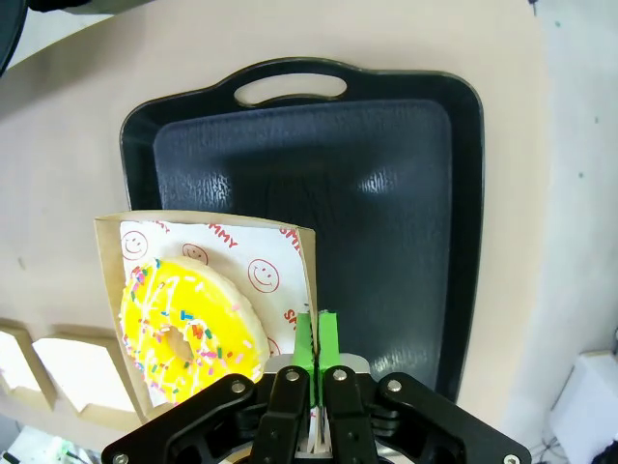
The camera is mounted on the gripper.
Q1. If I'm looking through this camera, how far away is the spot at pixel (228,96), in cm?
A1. 24.6 centimeters

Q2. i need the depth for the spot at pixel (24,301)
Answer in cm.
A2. 35.3 centimeters

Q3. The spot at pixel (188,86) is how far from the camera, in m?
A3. 0.262 meters

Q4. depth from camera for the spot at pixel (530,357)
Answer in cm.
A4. 135.2 centimeters

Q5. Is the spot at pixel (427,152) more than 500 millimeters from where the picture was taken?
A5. no

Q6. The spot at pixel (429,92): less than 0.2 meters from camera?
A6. no

